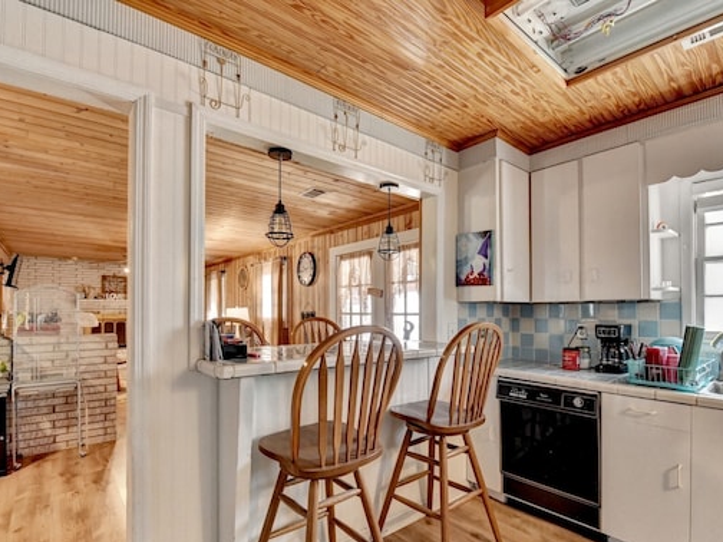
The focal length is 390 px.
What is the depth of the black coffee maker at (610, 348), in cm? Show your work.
Edge pixels: (613, 323), (613, 373)
Physical span ≈ 31.7 cm
Span in the image = 373 - 323 = 50 px
Distance = focal length × physical span / span in the image = 390 × 31.7 / 50 = 247.3 cm
